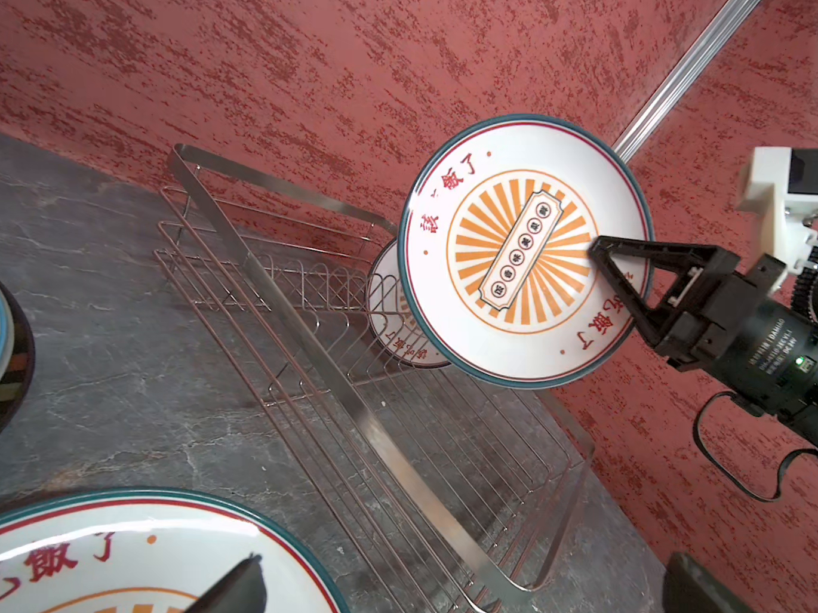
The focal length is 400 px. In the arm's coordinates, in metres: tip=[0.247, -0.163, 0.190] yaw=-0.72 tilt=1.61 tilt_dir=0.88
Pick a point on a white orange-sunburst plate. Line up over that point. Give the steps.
White orange-sunburst plate: pixel (522, 169)
Where the gripper would land: below the image
Error right in the image: about -0.012 m
Error up in the image: about 0.254 m
Image right, in the arm's axes = (cos(yaw), sin(yaw)) = (cos(-0.72), sin(-0.72)) = (0.752, -0.659)
Image up, in the arm's axes = (-sin(yaw), cos(yaw)) = (0.659, 0.752)
Move = error right * image right + error up * image up = -0.012 * (0.752, -0.659) + 0.254 * (0.659, 0.752) = (0.158, 0.199) m
Target = tip + move = (0.247, -0.163) + (0.158, 0.199) = (0.405, 0.036) m
Length of the move = sqrt(0.158^2 + 0.199^2) = 0.254 m
Lined up to begin with (within 0.02 m)? 0.254 >= 0.02, so no
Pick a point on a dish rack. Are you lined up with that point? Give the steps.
Dish rack: pixel (446, 535)
Where the gripper would land: below the image
Error right in the image: about 0.053 m
Error up in the image: about 0.099 m
Image right, in the arm's axes = (cos(yaw), sin(yaw)) = (cos(-0.72), sin(-0.72)) = (0.752, -0.659)
Image up, in the arm's axes = (-sin(yaw), cos(yaw)) = (0.659, 0.752)
Move = error right * image right + error up * image up = 0.053 * (0.752, -0.659) + 0.099 * (0.659, 0.752) = (0.105, 0.040) m
Target = tip + move = (0.247, -0.163) + (0.105, 0.040) = (0.352, -0.123) m
Length of the move = sqrt(0.105^2 + 0.040^2) = 0.112 m
Lined up (within 0.02 m)? 0.112 >= 0.02, so no
